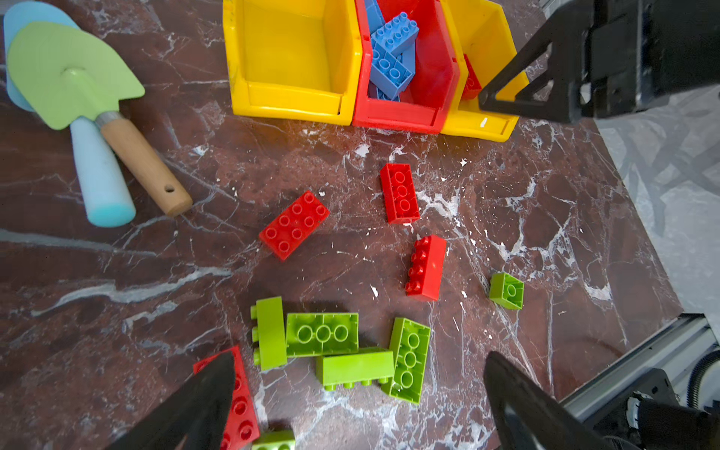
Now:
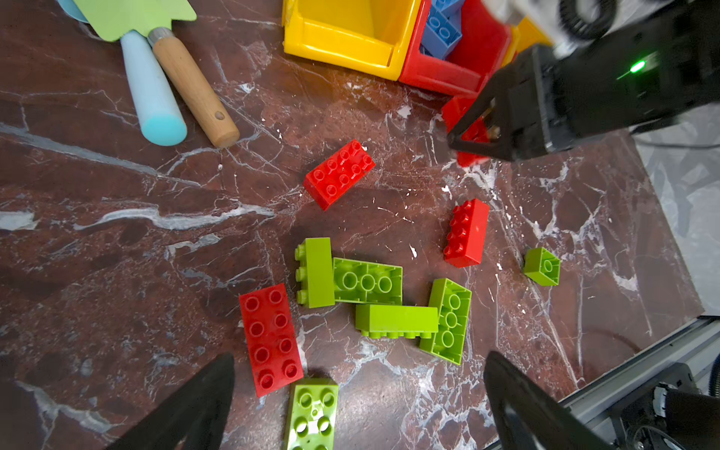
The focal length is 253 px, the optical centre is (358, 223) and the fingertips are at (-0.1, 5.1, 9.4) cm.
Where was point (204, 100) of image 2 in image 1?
[153, 175]
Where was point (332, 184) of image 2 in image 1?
[284, 240]
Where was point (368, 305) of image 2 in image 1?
[322, 358]
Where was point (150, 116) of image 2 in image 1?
[96, 205]
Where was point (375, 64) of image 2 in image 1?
[325, 113]
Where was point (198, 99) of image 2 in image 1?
[147, 175]
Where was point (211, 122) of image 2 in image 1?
[161, 196]
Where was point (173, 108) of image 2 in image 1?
[120, 190]
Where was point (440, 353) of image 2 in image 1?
[399, 394]
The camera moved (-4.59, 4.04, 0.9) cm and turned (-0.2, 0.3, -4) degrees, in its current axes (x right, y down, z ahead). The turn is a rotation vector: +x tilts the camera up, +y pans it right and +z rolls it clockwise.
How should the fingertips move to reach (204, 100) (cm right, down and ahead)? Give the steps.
In image 1: (153, 175)
Lens distortion: small, but non-square pixels can throw off triangulation
Depth by eye ≈ 19.4 cm
Right of the camera ≈ -11.8 cm
Down from the camera ≈ -8.8 cm
Offset = (right, down, depth) - fingertips = (-11.8, -8.8, 19.4) - (-0.1, 5.1, 9.4) = (-11.7, -13.9, 10.0) cm
Is that point where the fingertips would close? no
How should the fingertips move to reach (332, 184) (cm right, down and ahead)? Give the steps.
In image 1: (284, 240)
Lens distortion: small, but non-square pixels can throw off triangulation
Depth by eye ≈ 22.3 cm
Right of the camera ≈ -2.3 cm
Down from the camera ≈ -3.2 cm
Offset = (right, down, depth) - fingertips = (-2.3, -3.2, 22.3) - (-0.1, 5.1, 9.4) = (-2.2, -8.3, 12.9) cm
Is that point where the fingertips would close? no
